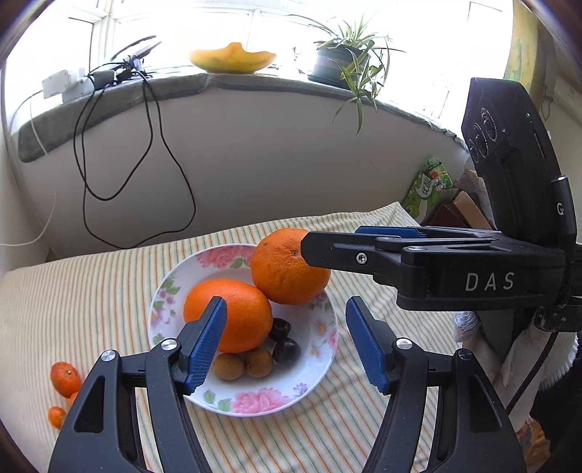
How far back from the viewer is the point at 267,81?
32.4 cm

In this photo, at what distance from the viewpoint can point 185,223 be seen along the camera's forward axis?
468 mm

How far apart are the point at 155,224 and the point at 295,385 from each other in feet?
1.421

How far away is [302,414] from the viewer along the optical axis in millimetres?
155

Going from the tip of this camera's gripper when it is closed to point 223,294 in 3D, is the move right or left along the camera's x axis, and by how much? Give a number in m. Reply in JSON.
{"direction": "left", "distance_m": 0.047}

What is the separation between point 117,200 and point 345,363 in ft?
1.547

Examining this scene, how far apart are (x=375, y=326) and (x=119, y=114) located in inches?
16.74

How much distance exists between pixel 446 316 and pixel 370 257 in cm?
27.5

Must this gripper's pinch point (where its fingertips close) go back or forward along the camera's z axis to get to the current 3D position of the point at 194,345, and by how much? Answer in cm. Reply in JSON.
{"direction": "back", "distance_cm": 5.4}

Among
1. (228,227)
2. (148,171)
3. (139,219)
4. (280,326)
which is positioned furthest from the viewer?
(228,227)

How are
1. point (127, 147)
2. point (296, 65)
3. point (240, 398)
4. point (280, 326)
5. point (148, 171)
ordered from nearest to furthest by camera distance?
point (240, 398)
point (280, 326)
point (127, 147)
point (148, 171)
point (296, 65)

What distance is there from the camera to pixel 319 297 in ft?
0.720

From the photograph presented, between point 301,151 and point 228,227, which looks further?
point 228,227

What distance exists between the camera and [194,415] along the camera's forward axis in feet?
0.451

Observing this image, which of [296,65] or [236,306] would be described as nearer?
[236,306]

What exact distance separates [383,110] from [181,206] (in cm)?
52.9

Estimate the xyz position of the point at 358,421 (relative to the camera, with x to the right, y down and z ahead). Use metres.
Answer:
(0.068, 0.169, 0.151)

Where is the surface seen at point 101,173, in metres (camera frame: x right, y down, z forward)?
(-0.341, -0.125, 0.293)

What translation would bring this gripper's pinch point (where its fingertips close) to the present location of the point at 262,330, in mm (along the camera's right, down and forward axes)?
(-18, 34, 32)

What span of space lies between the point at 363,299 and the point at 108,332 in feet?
0.981

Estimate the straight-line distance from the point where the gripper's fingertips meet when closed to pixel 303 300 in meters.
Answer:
0.063

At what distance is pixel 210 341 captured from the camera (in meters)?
0.089

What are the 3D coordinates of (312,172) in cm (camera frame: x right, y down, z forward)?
(6.3, -16.6, 51.7)

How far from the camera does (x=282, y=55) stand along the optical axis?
79.8cm

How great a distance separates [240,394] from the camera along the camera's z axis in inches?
5.78

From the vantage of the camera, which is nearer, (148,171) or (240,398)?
(240,398)

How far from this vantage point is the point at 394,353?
0.221 feet
